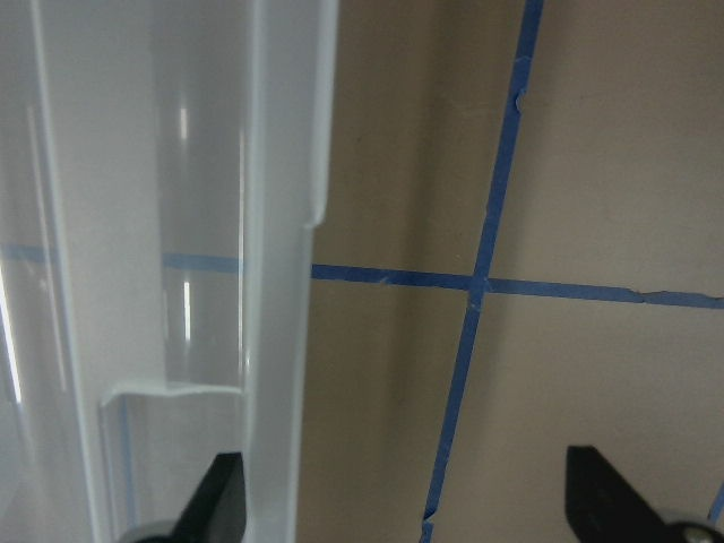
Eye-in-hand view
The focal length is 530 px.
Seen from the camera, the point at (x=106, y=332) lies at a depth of 0.335m.
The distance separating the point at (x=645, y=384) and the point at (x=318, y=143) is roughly 0.288m.
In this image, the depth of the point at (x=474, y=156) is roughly 0.310m.
